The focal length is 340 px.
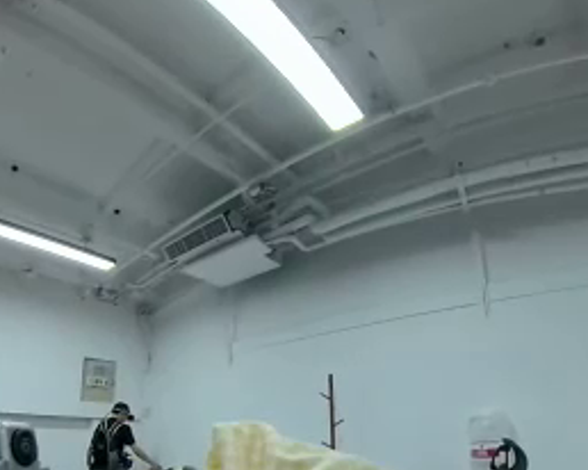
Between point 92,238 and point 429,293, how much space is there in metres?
3.352

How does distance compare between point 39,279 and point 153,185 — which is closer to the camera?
point 153,185

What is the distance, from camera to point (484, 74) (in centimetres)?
248.9

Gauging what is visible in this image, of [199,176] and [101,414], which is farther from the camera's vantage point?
[101,414]

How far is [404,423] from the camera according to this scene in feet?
6.896

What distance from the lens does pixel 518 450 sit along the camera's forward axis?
39.33 inches

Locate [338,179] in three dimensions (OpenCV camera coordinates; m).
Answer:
(0.338, -0.445, 2.827)

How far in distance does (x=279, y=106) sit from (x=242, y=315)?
83.50 inches

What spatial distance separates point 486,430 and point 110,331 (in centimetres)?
459.3

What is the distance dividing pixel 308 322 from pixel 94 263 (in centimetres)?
208.8

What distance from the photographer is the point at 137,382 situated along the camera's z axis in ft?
14.310

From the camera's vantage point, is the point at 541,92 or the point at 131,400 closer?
the point at 541,92

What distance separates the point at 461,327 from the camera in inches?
87.50

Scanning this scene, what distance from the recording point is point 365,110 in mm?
1912

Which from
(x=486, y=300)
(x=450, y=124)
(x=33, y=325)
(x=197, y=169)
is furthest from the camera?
(x=33, y=325)

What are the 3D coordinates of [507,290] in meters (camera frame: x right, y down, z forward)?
(1.489, 0.297, 2.150)

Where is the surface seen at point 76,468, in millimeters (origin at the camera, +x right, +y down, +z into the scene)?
(-2829, 2520, 3243)

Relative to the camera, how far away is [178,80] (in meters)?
2.474

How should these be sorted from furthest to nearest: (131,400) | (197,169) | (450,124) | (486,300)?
1. (131,400)
2. (197,169)
3. (450,124)
4. (486,300)

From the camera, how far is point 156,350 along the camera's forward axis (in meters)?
4.649

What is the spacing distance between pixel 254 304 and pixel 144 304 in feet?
6.929

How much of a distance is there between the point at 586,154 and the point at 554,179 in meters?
0.248

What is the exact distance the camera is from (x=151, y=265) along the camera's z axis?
13.728 ft
